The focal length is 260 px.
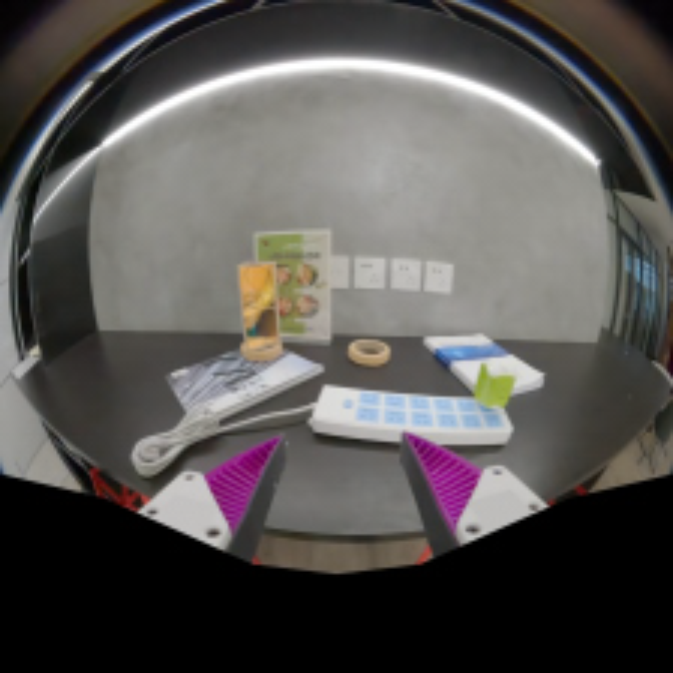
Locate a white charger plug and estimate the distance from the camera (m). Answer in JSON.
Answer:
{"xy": [371, 413], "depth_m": 0.388}

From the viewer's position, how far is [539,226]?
62.9 centimetres

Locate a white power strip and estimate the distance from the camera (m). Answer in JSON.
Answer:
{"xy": [410, 419], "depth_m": 0.374}

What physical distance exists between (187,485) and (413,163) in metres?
0.809

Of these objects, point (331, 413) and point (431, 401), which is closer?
point (331, 413)

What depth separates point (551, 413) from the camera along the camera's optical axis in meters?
0.389

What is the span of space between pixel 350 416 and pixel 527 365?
1.847ft

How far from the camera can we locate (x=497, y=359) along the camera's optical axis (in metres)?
0.589

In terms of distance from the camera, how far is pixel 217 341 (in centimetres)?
73.5

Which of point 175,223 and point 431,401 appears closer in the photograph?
point 431,401

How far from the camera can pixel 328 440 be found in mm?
381

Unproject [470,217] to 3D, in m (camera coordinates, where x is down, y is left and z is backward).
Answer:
(-0.349, -0.394, -0.648)

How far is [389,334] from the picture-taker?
30.83 inches

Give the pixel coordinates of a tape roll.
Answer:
(371, 353)

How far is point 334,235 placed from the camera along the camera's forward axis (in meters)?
0.690

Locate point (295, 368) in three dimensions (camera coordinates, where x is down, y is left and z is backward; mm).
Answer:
(71, 90, -572)

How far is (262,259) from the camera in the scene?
2.219 feet

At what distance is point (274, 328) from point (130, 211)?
77.0cm

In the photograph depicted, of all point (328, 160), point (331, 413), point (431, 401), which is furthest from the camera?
point (328, 160)

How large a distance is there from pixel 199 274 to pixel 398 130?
75.0 cm

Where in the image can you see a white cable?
(166, 446)
